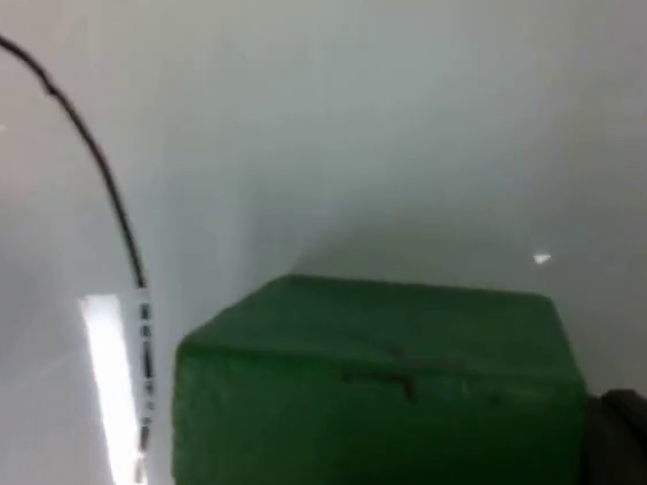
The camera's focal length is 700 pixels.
Operator: which is nearer, the spot at [526, 137] or the spot at [34, 271]
Robot: The spot at [526, 137].
Operator: Give the depth of the spot at [580, 52] relative to the camera.
Robot: Roughly 11.8 cm.
Operator: Find the distance between the spot at [431, 44] and the camera.
Robot: Roughly 12.4 cm.
Operator: From the camera, how far is the spot at [346, 58]?
Robot: Roughly 12.8 cm.
Operator: How far into the scene is the spot at [496, 104], counting from the camera?
Robot: Roughly 12.3 cm.
